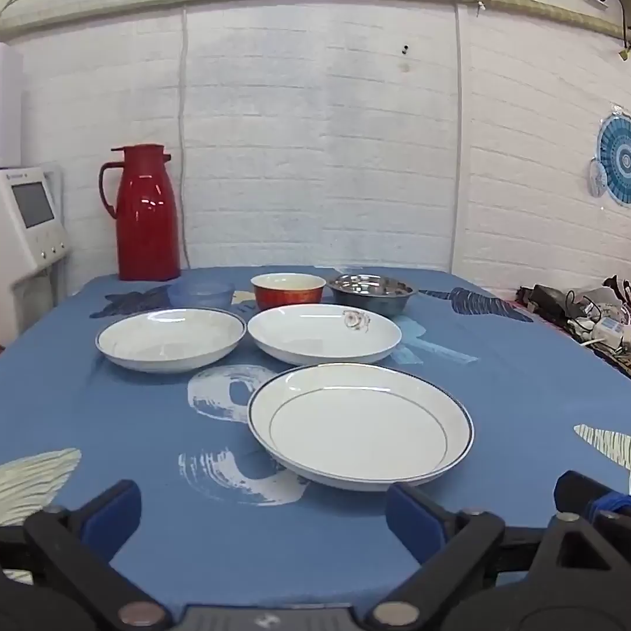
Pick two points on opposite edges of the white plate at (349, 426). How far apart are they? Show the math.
Actual size ≈ 17.3 cm
Opposite edges: (248, 416), (472, 438)
Apparent size = √((472 - 248)² + (438 - 416)²) = 225 px
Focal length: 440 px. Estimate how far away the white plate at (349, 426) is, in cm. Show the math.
Distance = focal length · actual size / apparent size = 440 · 17.3 / 225 = 33.8 cm
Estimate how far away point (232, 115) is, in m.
0.844
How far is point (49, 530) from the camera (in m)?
0.080
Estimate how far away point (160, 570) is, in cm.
22.8
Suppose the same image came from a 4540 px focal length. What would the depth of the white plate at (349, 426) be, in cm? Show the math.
Distance = focal length · actual size / apparent size = 4540 · 17.3 / 225 = 349.1 cm
